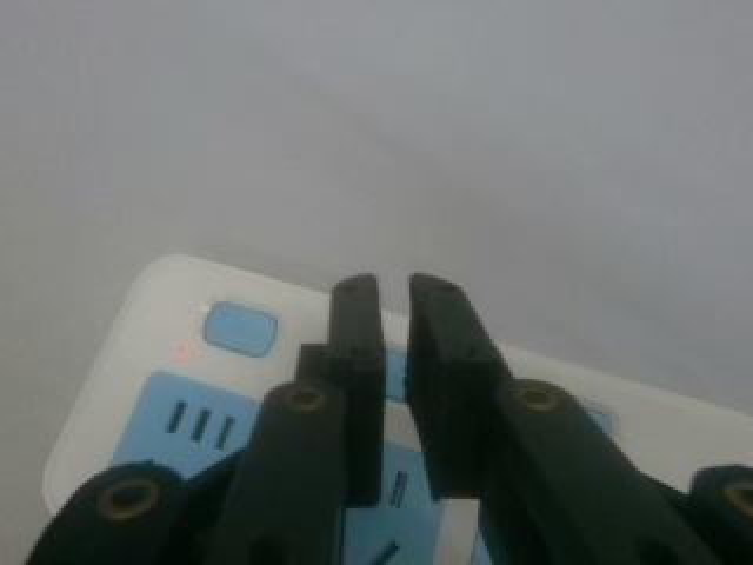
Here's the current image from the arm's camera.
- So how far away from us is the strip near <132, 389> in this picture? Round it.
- 13 cm
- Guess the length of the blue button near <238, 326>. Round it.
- 2 cm
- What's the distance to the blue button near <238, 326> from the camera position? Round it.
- 13 cm
